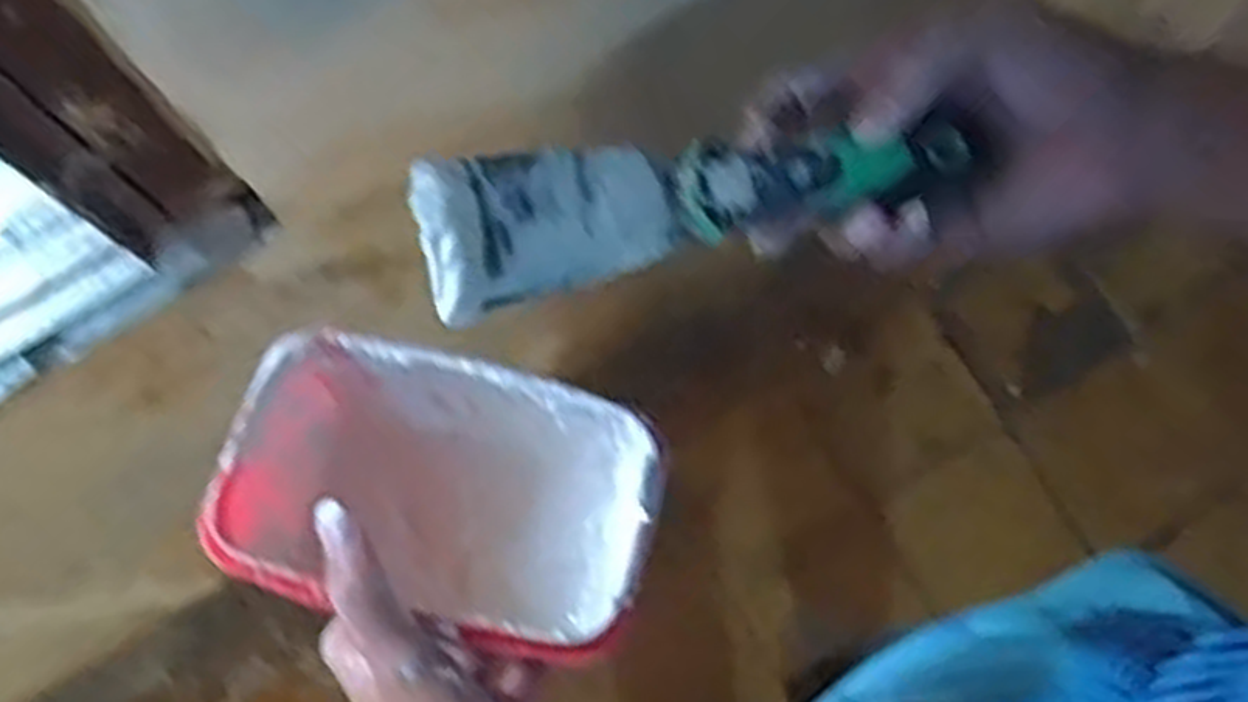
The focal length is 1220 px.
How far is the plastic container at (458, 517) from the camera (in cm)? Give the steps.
Edge pixels: (223, 444), (648, 544)
Actual size parallel to the image plane ≈ 17.4 cm
Size in the image = √((648 - 223)² + (544 - 444)²) = 437 px
Distance = focal length · actual size / size in the image = 1220 · 17.4 / 437 = 48.6 cm
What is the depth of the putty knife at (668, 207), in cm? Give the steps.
Edge pixels: (409, 204), (971, 159)
Actual size parallel to the image plane ≈ 18.6 cm
Size in the image = √((971 - 409)² + (204 - 159)²) = 564 px
Distance = focal length · actual size / size in the image = 1220 · 18.6 / 564 = 40.2 cm
